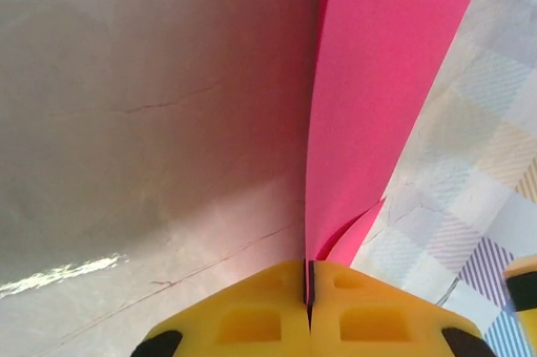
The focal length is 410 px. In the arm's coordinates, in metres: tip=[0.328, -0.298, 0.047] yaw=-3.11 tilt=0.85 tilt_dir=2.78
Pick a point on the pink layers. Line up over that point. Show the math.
Pink layers: at (395, 43)
Spot straight below the gripper: (231, 215)
Gap right in the picture ≈ 0.063 m
Gap up in the picture ≈ 0.024 m
Picture right, in the arm's axes = (cos(yaw), sin(yaw)) = (cos(-3.11), sin(-3.11)) = (-1.000, -0.032)
Picture up, in the arm's axes = (-sin(yaw), cos(yaw)) = (0.032, -1.000)
Move = gap right × picture right + gap up × picture up = 0.063 × (-1.000, -0.032) + 0.024 × (0.032, -1.000) = (-0.062, -0.026) m
New position = tip + move = (0.328, -0.298) + (-0.062, -0.026) = (0.266, -0.324) m
Distance to move = √((-0.062)² + (-0.026)²) = 0.067 m
Lined up already (within 0.02 m)? 0.067 ≥ 0.02, so no
